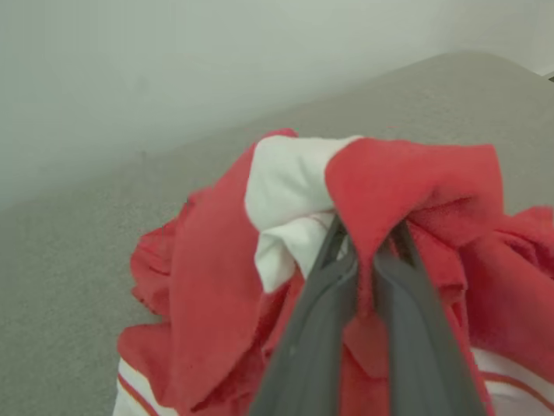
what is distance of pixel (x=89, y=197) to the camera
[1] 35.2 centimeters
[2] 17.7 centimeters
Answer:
[1] 35.2 centimeters
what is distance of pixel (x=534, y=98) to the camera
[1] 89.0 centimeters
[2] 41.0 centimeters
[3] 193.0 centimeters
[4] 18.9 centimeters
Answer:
[2] 41.0 centimeters
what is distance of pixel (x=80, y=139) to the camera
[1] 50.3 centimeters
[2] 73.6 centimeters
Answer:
[1] 50.3 centimeters
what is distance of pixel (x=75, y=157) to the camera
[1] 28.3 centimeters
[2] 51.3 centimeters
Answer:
[2] 51.3 centimeters
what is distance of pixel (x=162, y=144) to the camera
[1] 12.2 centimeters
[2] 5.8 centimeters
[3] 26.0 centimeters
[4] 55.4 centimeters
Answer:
[4] 55.4 centimeters
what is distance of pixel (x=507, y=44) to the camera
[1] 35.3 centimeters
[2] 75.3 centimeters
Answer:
[2] 75.3 centimeters
